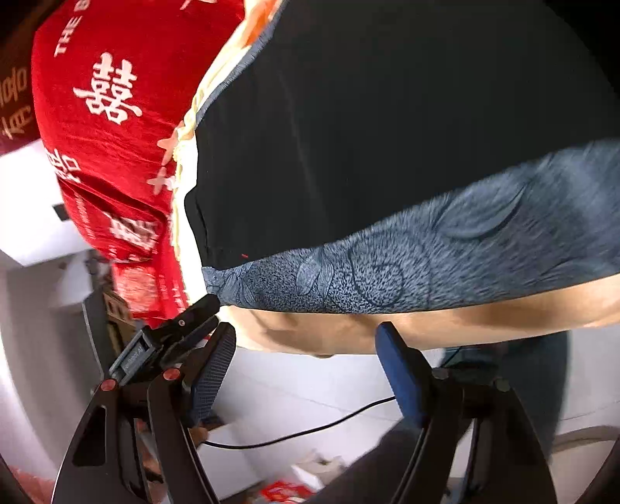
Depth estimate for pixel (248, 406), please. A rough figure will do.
61in
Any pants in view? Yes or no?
yes
